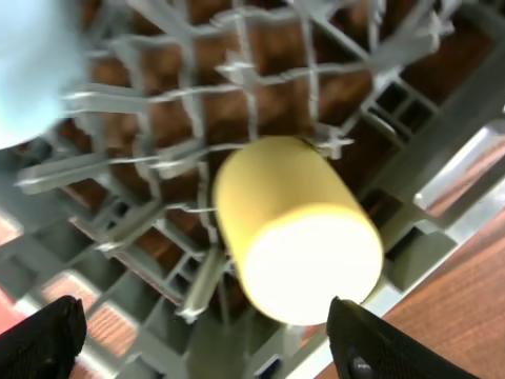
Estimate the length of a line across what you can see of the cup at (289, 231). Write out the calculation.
Physical size ≈ 5.6 cm
Edges: (234, 262), (352, 196)
Apparent size = √((352 - 234)² + (262 - 196)²) = 135 px
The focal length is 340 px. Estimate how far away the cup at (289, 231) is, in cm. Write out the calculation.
Distance from the camera = focal length · physical size / apparent size = 340 · 5.6 / 135 = 14.1 cm
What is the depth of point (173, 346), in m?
0.217
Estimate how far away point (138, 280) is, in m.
0.256
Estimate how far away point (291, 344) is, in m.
0.180
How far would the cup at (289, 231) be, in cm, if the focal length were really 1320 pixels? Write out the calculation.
Distance from the camera = focal length · physical size / apparent size = 1320 · 5.6 / 135 = 54.8 cm
